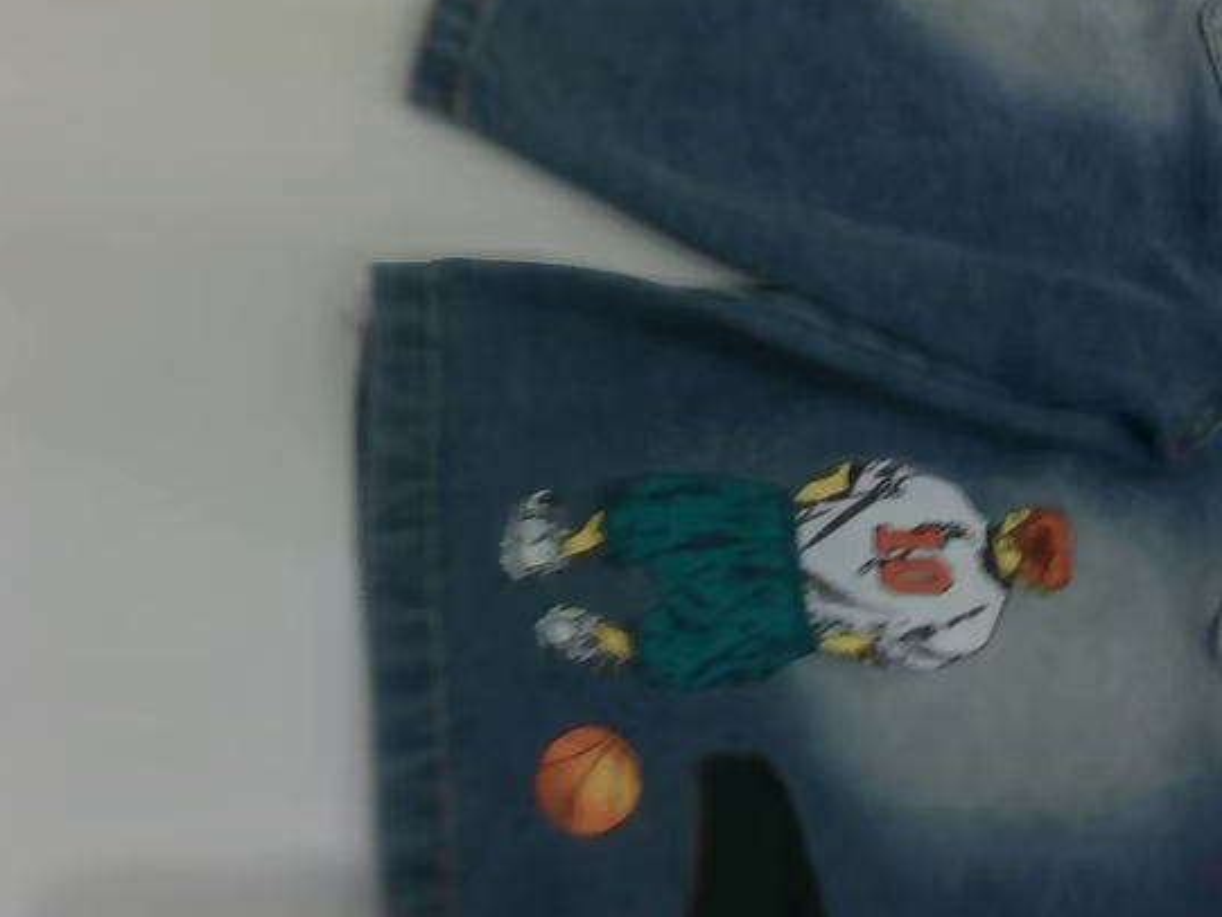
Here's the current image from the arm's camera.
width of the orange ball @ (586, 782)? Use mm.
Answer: Around 28 mm across.
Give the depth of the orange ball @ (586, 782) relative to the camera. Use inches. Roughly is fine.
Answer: The camera is 14 in from the orange ball @ (586, 782).
